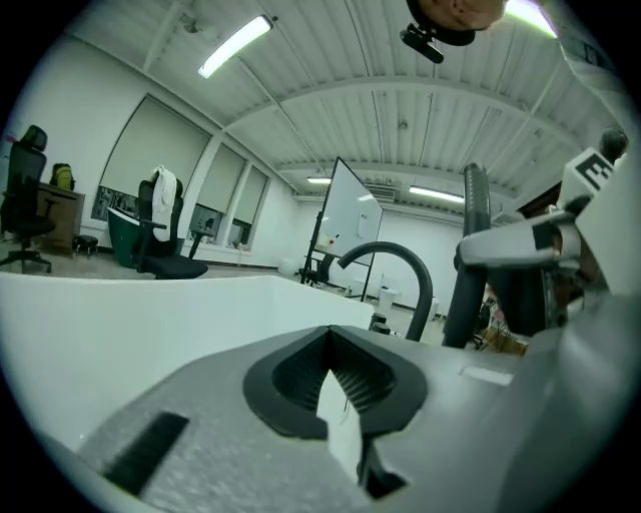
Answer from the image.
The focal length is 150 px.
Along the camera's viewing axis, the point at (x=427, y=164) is 2.22 metres out.
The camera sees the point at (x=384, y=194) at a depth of 3.42 metres.
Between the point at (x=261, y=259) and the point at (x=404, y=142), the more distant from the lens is the point at (x=261, y=259).
